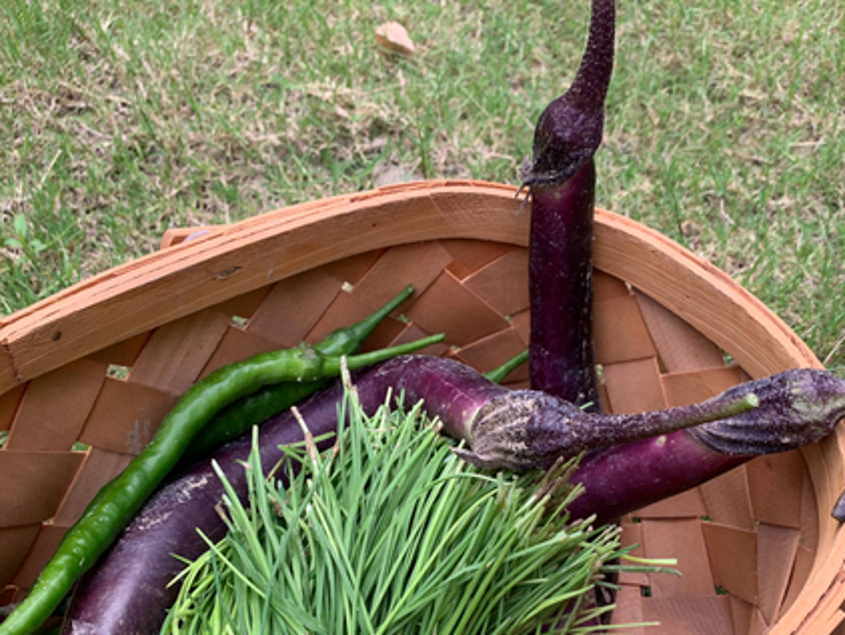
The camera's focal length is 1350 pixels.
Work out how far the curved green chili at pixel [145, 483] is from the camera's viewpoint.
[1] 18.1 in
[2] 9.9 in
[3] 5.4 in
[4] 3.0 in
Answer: [1] 18.1 in
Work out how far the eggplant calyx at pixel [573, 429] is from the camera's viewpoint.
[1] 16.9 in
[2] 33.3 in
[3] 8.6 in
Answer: [1] 16.9 in
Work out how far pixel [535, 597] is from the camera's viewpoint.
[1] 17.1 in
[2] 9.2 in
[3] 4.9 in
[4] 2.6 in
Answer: [1] 17.1 in
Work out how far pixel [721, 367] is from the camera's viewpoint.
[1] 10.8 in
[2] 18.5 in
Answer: [2] 18.5 in
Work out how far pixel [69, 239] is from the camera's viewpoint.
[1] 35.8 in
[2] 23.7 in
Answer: [2] 23.7 in
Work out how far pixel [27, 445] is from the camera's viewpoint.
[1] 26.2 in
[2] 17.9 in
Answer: [2] 17.9 in
